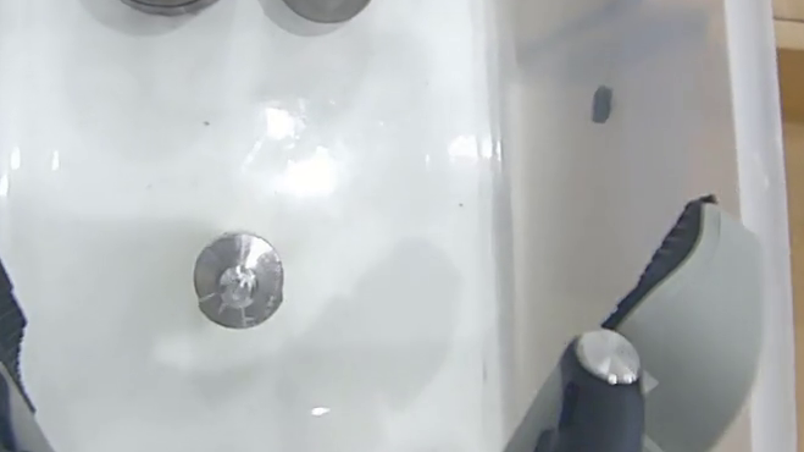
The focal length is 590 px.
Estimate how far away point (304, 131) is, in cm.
20.5
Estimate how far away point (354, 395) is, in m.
0.204
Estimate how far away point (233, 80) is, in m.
0.202
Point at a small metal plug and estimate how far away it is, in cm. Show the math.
Pixel: (240, 282)
Opposite edges: (238, 232), (238, 329)
Apparent size = 329 - 232 = 97 px
True size: about 2.5 cm
Distance from the camera = focal length * true size / apparent size = 590 * 2.5 / 97 = 15.2 cm
